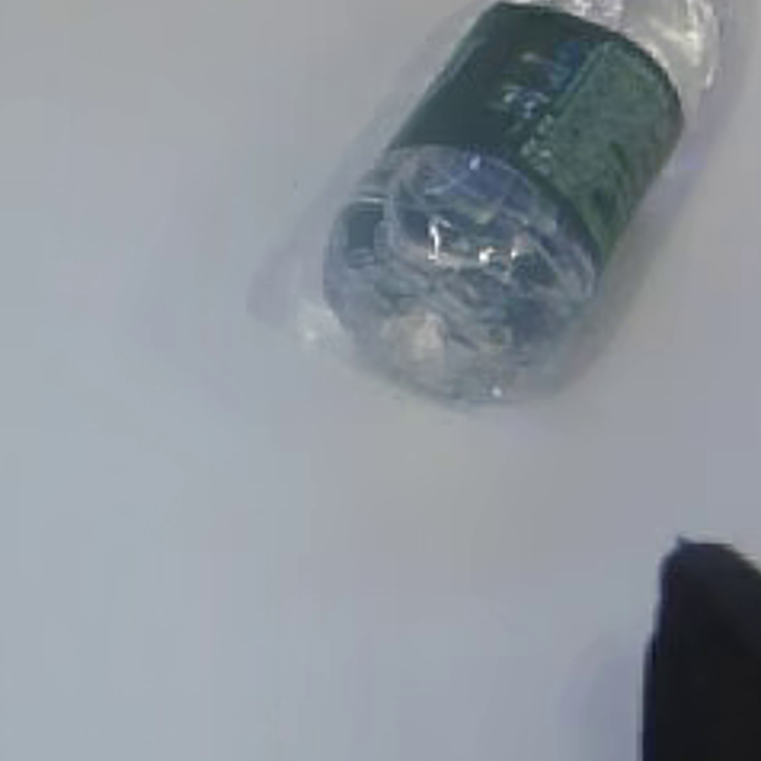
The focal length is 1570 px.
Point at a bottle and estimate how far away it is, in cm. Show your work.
Position in the image: (471, 251)
Edges: (446, 68), (654, 174)
Apparent size = √((654 − 446)² + (174 − 68)²) = 233 px
Physical size ≈ 5.5 cm
Depth = focal length × physical size / apparent size = 1570 × 5.5 / 233 = 37.1 cm
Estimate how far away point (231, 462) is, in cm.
38.0
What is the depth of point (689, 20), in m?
0.39
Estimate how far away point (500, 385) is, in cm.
37.7
